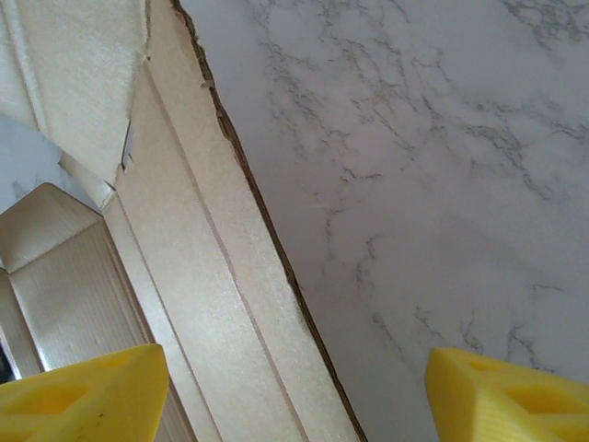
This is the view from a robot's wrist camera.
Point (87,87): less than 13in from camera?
yes
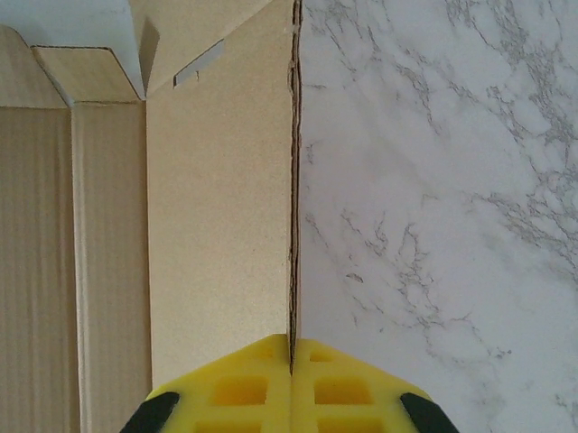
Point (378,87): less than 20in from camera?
yes
